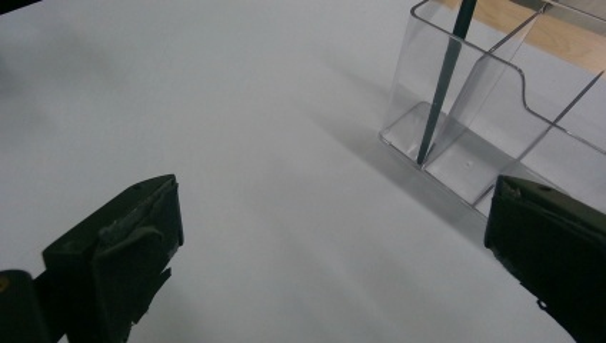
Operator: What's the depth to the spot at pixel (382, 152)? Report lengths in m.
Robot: about 0.234 meters
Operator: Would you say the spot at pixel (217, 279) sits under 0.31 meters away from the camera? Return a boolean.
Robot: true
